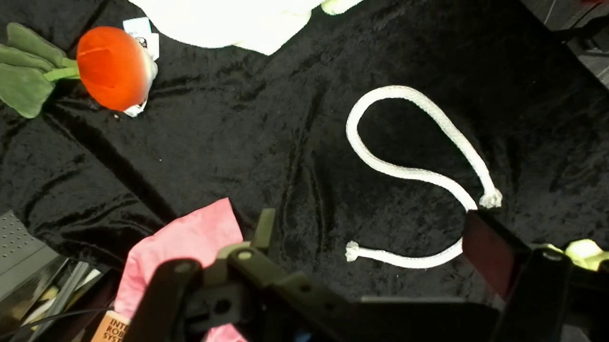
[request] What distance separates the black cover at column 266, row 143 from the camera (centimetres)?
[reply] Estimated at 43.9 cm.
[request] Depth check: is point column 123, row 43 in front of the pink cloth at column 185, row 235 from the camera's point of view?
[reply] Yes
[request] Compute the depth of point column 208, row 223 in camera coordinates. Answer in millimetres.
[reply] Its depth is about 457 mm.
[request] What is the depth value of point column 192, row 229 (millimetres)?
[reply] 455 mm or so.
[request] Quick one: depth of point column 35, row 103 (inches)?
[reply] It's 15.8 in away.
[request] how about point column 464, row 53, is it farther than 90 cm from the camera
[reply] No
